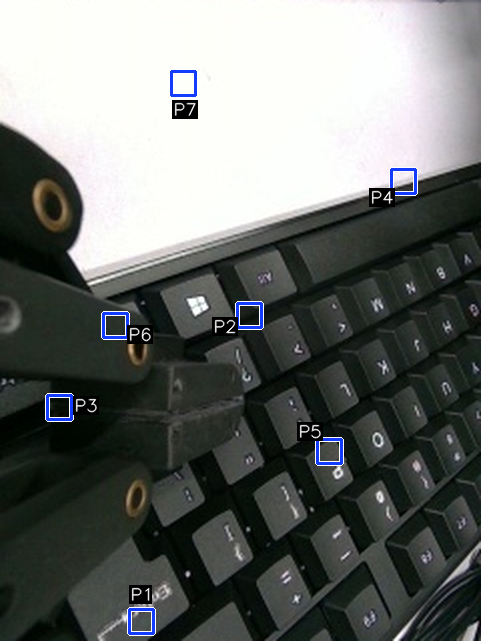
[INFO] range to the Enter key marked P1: 9 centimetres
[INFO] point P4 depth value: 20 centimetres
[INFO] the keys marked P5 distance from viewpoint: 12 centimetres
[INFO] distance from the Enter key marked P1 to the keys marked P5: 6 centimetres
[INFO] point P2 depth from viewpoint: 13 centimetres
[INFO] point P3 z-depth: 7 centimetres
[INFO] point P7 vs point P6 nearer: point P6
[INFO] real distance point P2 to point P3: 7 centimetres
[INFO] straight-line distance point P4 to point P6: 17 centimetres
